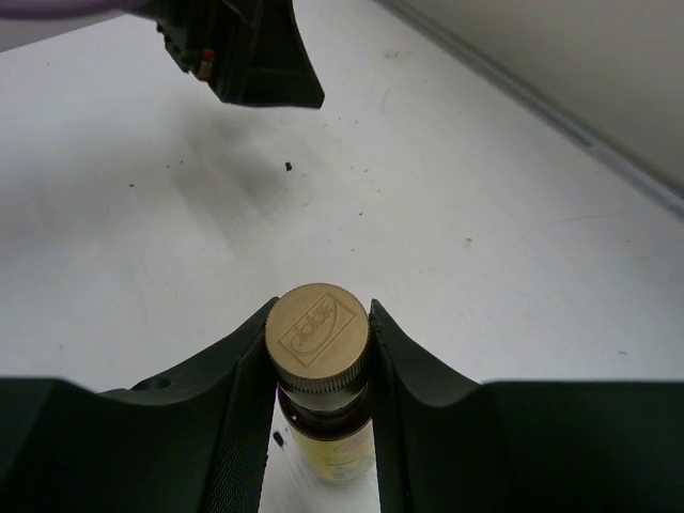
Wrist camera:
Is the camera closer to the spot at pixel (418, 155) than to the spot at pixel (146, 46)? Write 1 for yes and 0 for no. 1
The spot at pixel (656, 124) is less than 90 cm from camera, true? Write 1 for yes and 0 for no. 1
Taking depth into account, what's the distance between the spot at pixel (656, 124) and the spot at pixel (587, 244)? Approximately 15 cm.
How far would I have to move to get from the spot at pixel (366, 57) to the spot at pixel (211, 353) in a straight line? Approximately 47 cm.
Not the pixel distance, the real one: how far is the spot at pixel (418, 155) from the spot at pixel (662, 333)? Approximately 24 cm.
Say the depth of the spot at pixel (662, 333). Approximately 30 cm.
